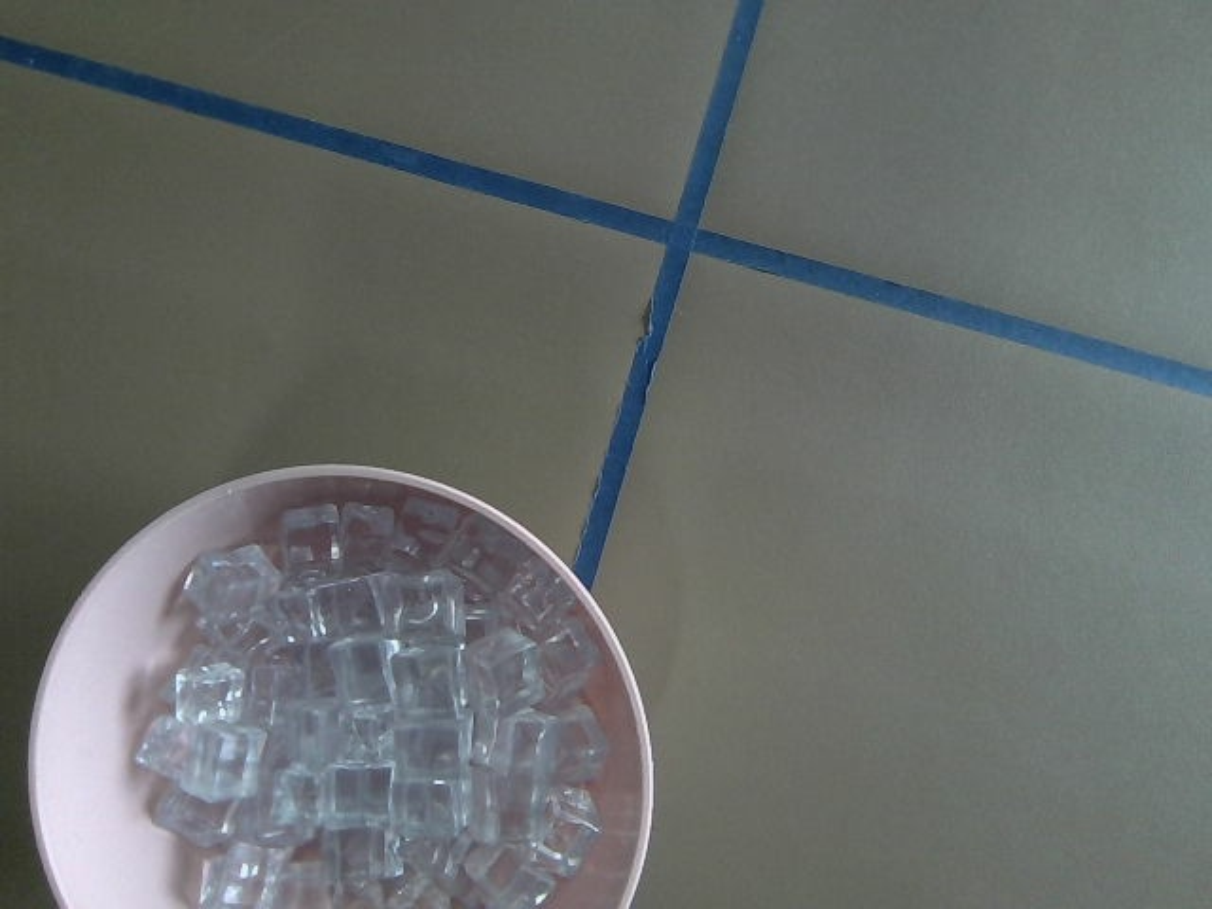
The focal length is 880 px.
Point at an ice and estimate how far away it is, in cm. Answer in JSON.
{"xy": [502, 661], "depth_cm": 31.5}
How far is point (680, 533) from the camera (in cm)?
36.9
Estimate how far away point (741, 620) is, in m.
0.370
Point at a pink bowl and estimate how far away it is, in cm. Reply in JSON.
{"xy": [106, 860], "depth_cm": 30.2}
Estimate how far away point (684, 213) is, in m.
0.365
